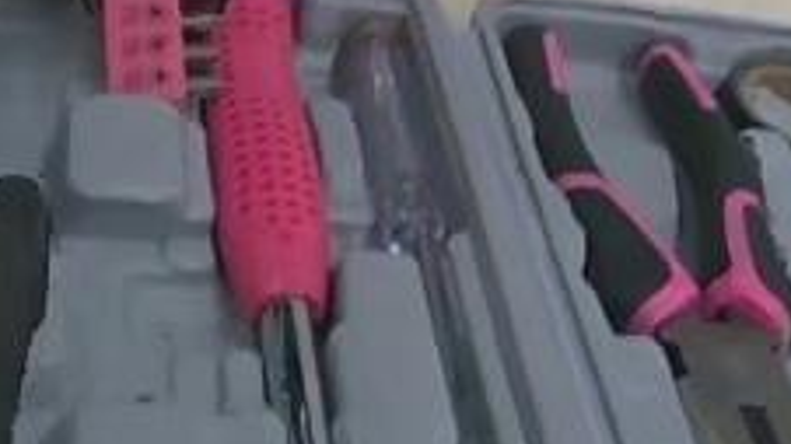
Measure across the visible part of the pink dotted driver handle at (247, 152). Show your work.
Real size: about 2.1 cm
Edges: (210, 156), (315, 147)
Size in pixels = sqrt((315 - 210)^2 + (156 - 147)^2) = 105 px
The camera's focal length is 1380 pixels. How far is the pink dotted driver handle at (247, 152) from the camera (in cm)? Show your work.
Depth = focal length * real size / size in pixels = 1380 * 2.1 / 105 = 27.6 cm
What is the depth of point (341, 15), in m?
0.32
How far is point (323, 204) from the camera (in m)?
0.27
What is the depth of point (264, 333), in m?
0.24
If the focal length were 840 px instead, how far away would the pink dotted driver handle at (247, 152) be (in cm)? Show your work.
Depth = focal length * real size / size in pixels = 840 * 2.1 / 105 = 16.8 cm
